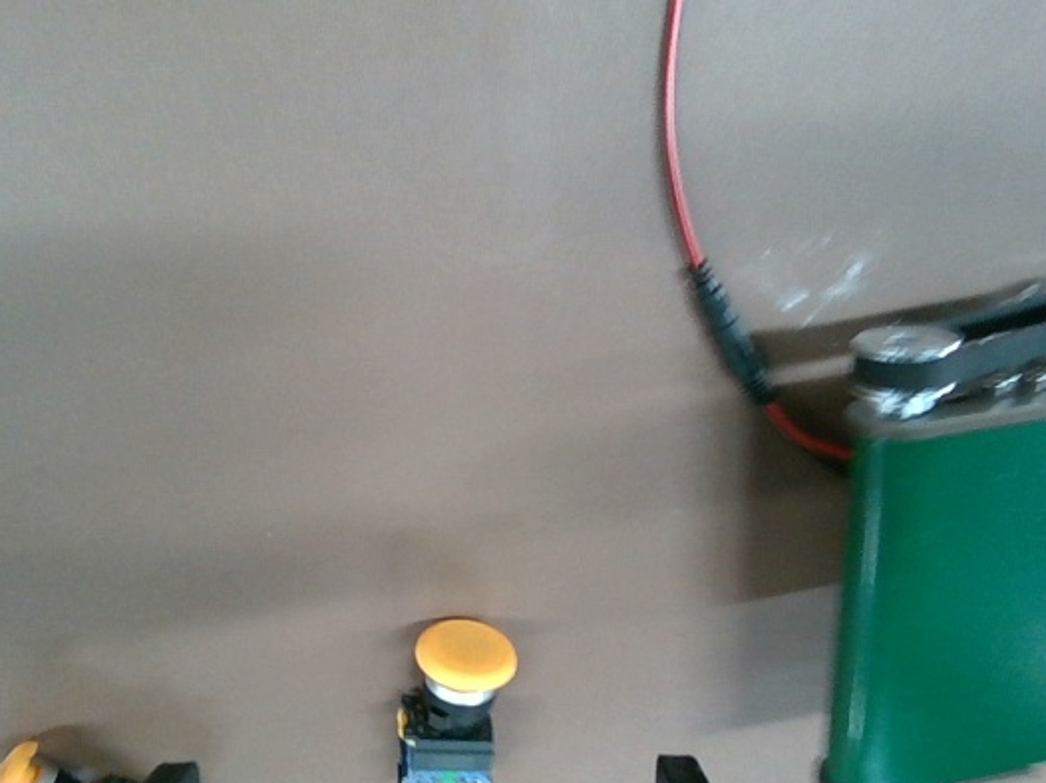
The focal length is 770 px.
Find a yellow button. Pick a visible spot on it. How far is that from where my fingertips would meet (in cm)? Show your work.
Where the fingertips would meet: pixel (433, 776), depth ≈ 16.4 cm
Yellow button: pixel (464, 654), depth ≈ 29.1 cm
Forward = object depth − fingertip depth = 29.1 − 16.4 = 12.7 cm
Right of the fingertips ≈ 0.4 cm
Down from the fingertips ≈ 0.2 cm
Total distance = √(forward² + right² + down²) = √(12.7² + 0.4² + 0.2²) = 12.7 cm
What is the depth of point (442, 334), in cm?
26.4
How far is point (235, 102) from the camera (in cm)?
22.6
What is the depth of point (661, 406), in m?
0.29
